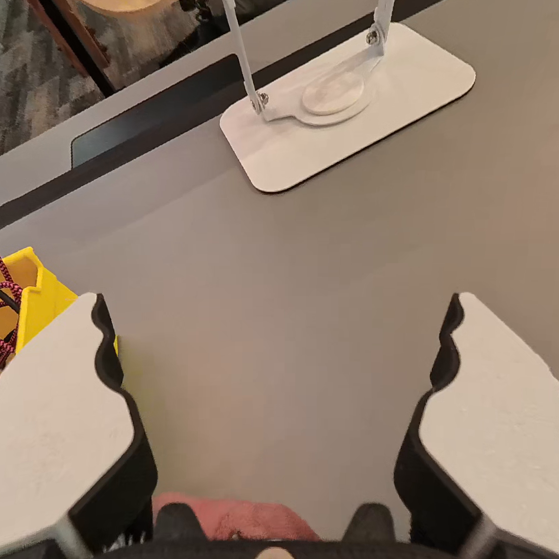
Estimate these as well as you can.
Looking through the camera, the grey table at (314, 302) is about 0.279 meters away.
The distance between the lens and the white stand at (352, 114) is 0.373 meters.
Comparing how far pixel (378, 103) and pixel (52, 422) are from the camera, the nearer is pixel (52, 422).
